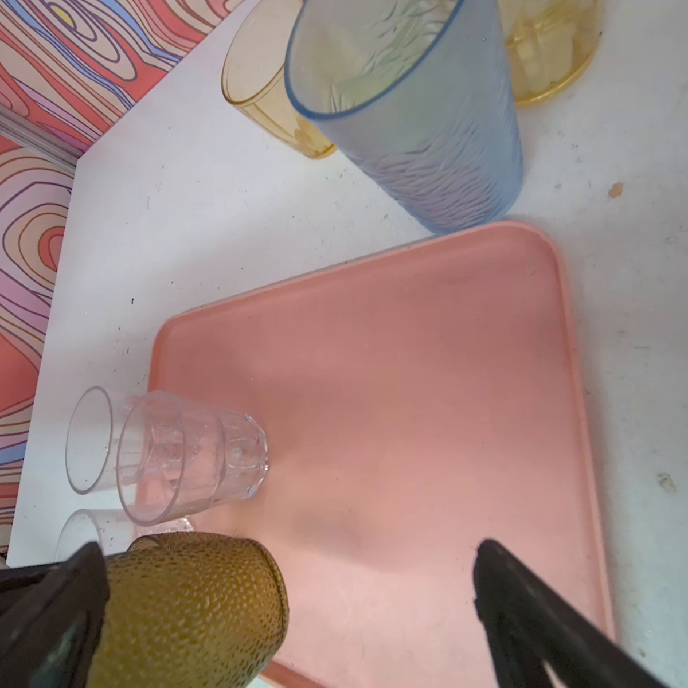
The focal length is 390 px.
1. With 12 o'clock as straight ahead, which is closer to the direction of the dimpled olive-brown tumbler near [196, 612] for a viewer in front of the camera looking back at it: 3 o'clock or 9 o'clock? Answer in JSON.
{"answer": "3 o'clock"}
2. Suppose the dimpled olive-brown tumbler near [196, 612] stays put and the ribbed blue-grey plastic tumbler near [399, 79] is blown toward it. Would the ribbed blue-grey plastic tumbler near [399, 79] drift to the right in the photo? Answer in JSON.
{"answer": "no"}
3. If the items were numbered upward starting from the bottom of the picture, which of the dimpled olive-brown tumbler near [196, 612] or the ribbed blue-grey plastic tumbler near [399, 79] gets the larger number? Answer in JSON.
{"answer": "the ribbed blue-grey plastic tumbler"}
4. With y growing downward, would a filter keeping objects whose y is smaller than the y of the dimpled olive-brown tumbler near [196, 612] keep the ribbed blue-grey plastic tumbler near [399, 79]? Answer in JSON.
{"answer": "yes"}
